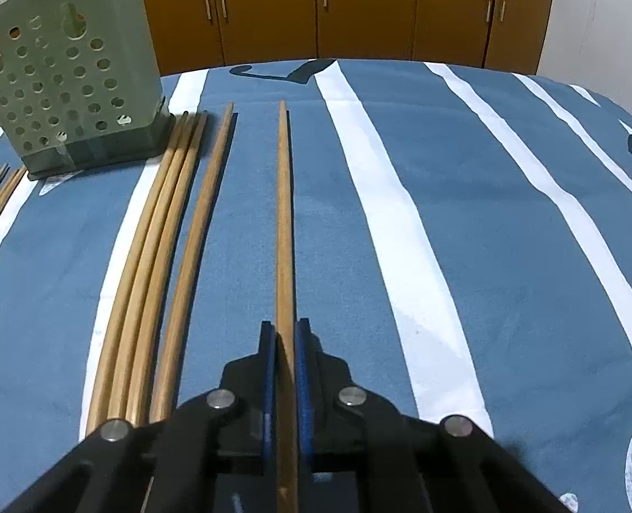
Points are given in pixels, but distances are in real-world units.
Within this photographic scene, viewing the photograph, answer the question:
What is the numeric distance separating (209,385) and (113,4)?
0.645ft

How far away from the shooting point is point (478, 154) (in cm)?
21.8

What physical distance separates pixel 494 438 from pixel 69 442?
16.7 cm

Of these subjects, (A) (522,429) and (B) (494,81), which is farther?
(B) (494,81)

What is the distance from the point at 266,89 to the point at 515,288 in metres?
0.24

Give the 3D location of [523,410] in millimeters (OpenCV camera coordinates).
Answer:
(86, 62, 111)

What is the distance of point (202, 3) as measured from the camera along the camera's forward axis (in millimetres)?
966

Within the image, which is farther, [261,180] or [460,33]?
[460,33]

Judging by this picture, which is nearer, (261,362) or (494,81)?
(261,362)

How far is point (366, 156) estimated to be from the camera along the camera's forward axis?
0.21 m

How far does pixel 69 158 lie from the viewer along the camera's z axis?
197mm

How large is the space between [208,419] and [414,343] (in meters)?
0.09

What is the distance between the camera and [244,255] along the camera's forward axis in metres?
0.16

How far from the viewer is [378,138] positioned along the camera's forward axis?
0.22m

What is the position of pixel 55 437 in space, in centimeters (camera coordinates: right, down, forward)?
(-10.5, 7.7, 9.6)

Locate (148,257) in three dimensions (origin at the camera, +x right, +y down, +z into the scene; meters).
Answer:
(-0.079, 0.001, 0.150)

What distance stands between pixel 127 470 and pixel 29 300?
0.15 m

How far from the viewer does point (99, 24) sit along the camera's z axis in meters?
0.13

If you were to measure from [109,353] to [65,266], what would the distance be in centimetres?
6.9

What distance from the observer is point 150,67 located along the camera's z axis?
0.606ft

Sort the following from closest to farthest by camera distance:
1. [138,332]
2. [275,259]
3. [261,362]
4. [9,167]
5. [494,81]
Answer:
[261,362]
[138,332]
[275,259]
[9,167]
[494,81]

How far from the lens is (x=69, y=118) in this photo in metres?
0.17

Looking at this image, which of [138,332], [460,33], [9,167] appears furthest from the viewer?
[460,33]
